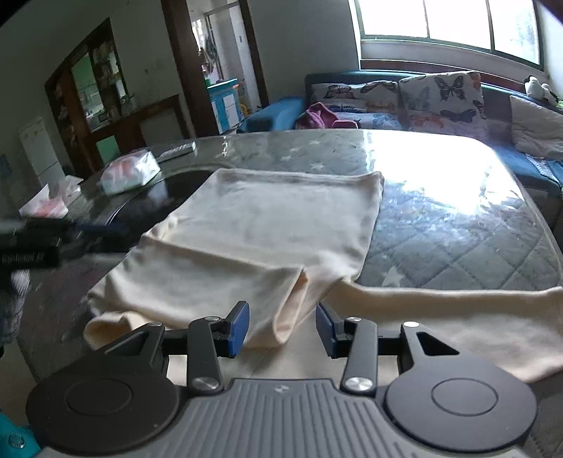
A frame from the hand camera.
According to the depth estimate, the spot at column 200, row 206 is 373 millimetres from the camera.
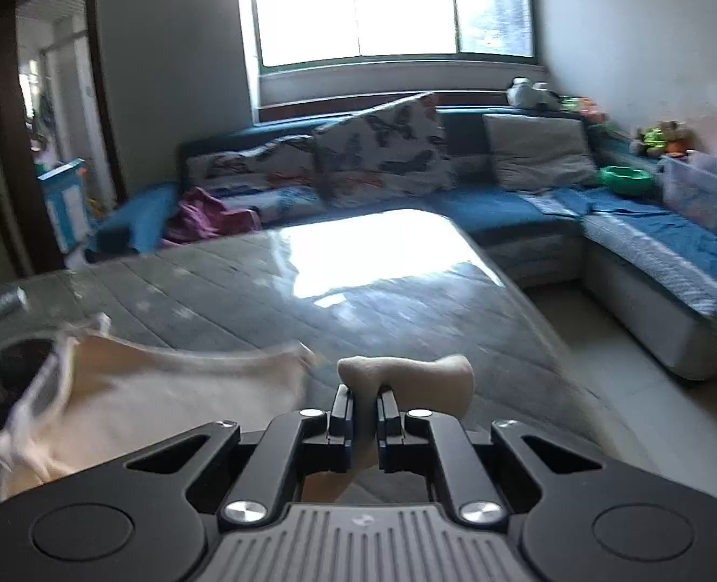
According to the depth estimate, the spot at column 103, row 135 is 1704 millimetres from the camera.
